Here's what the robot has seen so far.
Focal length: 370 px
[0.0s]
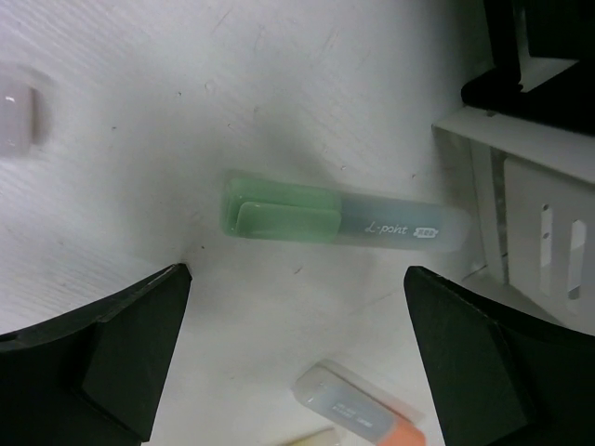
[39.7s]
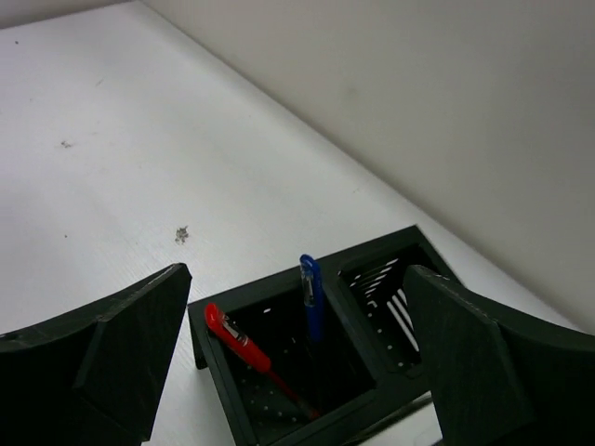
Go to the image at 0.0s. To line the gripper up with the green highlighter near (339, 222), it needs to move 0.018 m to the right.
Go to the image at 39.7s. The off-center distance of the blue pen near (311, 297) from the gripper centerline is 0.011 m to the right.
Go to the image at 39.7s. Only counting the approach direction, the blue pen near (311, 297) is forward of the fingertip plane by 0.037 m.
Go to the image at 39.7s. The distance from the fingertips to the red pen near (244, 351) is 0.099 m.
